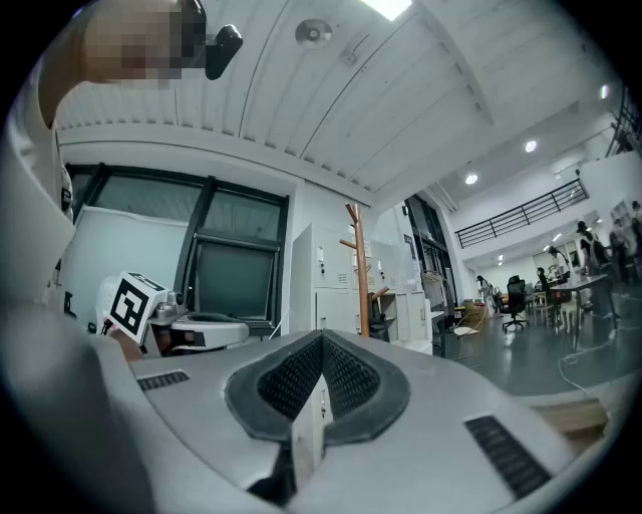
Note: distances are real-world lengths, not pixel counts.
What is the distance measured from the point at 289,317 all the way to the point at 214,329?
3.645 feet

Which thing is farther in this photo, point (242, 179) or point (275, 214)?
point (275, 214)

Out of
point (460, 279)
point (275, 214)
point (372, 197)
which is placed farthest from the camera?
point (460, 279)

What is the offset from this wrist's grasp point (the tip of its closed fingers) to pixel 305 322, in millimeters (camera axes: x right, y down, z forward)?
(-97, 369, 792)

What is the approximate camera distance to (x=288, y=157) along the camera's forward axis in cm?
157.0

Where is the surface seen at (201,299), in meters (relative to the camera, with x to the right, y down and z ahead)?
(-1.209, 0.444, 1.248)

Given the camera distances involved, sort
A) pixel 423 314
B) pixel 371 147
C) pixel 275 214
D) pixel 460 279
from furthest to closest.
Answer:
1. pixel 460 279
2. pixel 275 214
3. pixel 371 147
4. pixel 423 314

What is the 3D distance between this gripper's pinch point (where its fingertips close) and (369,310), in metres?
0.462

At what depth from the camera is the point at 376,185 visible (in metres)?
2.057

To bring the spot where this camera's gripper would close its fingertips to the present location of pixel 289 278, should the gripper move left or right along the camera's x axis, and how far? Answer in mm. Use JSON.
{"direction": "left", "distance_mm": 302}

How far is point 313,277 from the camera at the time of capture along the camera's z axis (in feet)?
3.017

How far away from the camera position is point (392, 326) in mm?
1288

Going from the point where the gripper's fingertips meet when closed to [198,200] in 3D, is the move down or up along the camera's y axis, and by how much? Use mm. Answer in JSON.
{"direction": "up", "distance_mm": 621}

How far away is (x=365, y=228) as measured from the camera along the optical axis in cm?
201.8

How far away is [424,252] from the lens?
358.7 cm

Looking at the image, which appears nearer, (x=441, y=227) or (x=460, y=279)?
(x=460, y=279)

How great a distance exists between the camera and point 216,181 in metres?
1.453

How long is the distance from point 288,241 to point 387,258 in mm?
997

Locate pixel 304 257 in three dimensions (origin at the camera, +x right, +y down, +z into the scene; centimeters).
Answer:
(-12.4, 1.5, 106.3)

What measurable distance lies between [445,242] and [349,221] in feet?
15.519

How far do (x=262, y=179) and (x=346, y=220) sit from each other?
1.122 meters

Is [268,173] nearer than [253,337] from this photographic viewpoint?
No

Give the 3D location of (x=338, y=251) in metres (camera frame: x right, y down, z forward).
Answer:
(0.119, -0.028, 1.081)

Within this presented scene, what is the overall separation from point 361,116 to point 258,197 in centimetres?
146.3

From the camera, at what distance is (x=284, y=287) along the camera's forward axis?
145.8 centimetres

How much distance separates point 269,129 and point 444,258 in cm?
579.0

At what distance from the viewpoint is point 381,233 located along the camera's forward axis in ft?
7.175
